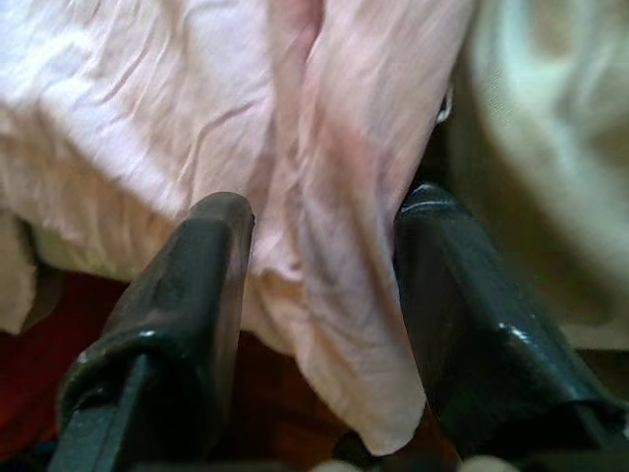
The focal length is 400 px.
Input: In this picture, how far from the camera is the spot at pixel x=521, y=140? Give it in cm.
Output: approx. 7.2 centimetres
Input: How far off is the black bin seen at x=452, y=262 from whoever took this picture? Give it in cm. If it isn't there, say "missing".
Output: missing
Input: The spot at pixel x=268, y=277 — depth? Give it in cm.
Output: approx. 11.1 centimetres
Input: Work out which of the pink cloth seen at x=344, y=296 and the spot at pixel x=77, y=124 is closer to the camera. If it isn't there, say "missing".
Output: the pink cloth seen at x=344, y=296
